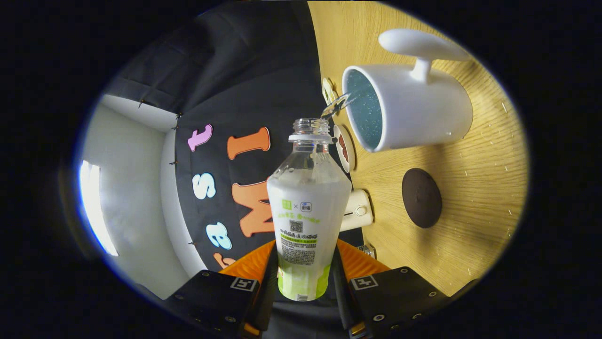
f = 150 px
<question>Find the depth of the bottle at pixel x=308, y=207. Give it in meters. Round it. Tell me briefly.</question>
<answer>The range from the camera to the bottle at pixel x=308, y=207 is 0.09 meters.</answer>
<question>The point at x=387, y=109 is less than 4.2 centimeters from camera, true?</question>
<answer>no</answer>
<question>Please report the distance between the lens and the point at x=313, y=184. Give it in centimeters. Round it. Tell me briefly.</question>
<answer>The point at x=313, y=184 lies at roughly 9 centimeters from the camera.</answer>
